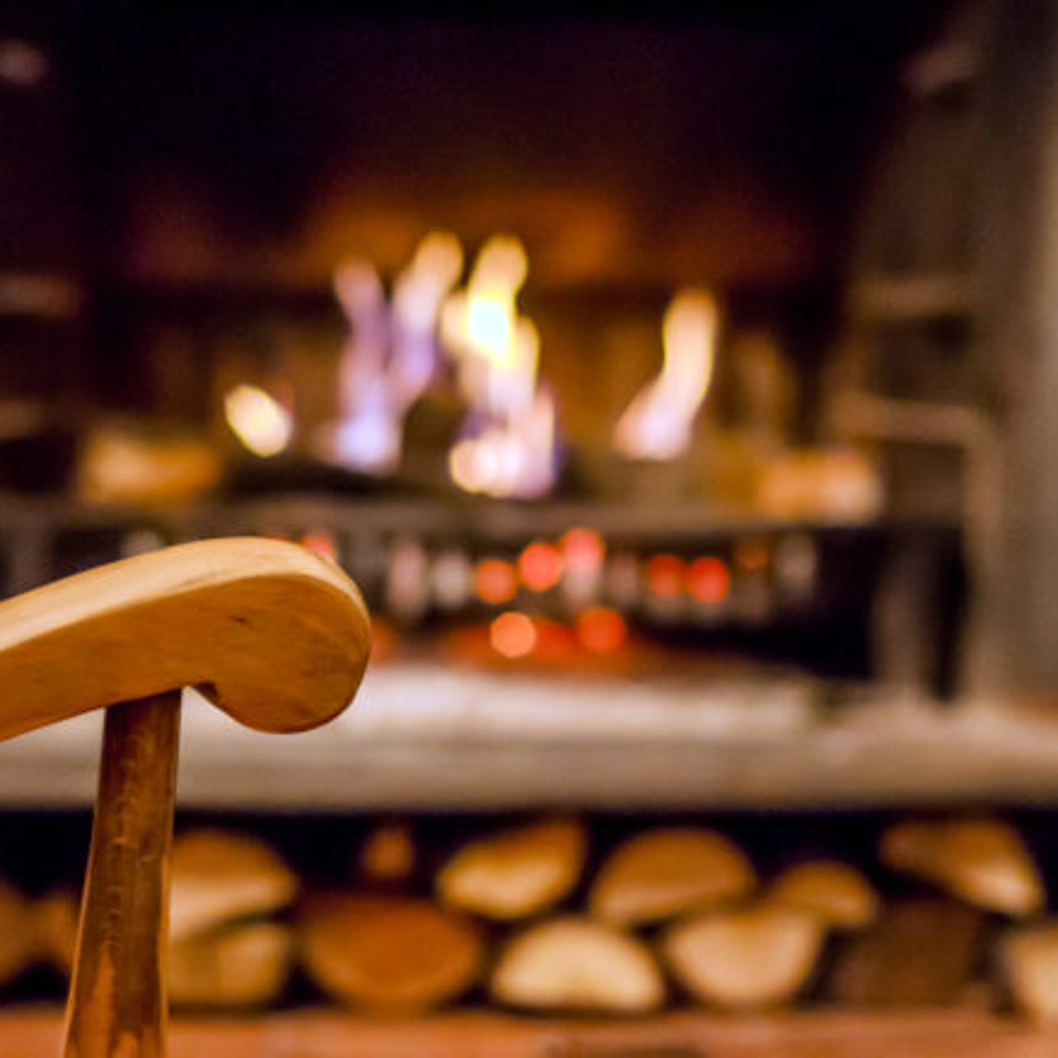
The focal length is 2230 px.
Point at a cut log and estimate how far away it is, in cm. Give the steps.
Pixel: (387, 950)
Opposite edges: (298, 938), (479, 965)
Span in pixels = √((479 - 298)² + (965 - 938)²) = 183 px
Physical span ≈ 13.0 cm
Depth = focal length · physical span / span in pixels = 2230 · 13.0 / 183 = 158.4 cm
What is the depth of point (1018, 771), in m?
1.532
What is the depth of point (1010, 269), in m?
1.585
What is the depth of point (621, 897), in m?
1.566
